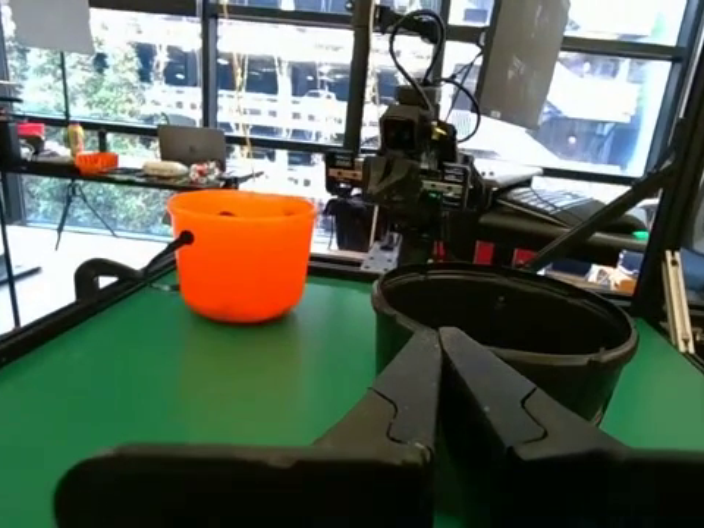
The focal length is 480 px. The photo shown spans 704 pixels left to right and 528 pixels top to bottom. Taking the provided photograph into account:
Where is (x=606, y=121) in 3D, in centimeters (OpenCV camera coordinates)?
(172.0, -96.6, 311.3)

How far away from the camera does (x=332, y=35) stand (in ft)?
10.248

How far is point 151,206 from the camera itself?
11.541 ft

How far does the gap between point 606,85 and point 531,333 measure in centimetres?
330.8

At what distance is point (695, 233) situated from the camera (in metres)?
2.656

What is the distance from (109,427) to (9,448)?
62mm

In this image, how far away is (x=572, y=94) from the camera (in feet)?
10.146

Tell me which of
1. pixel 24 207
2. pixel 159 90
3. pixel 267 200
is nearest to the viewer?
pixel 267 200

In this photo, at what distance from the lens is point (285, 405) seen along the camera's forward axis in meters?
0.416

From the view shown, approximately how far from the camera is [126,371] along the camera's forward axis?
17.62 inches

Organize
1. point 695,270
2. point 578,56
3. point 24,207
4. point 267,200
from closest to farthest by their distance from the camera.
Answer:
point 267,200 < point 695,270 < point 578,56 < point 24,207

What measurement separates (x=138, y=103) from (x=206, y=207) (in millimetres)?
3188

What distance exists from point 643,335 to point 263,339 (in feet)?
1.667

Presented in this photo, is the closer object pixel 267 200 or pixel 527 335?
pixel 527 335

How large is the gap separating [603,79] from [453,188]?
3.137m

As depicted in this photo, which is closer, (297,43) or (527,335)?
(527,335)

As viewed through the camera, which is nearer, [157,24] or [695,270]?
[695,270]

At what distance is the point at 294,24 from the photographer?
122.94 inches

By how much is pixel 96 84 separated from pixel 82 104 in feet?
0.580

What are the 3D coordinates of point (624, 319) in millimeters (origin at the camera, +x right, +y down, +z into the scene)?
(186, 38, 313)

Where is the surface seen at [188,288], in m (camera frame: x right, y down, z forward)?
(-0.184, 0.028, 0.547)

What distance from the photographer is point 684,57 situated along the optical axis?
290.8cm

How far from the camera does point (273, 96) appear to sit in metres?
3.250
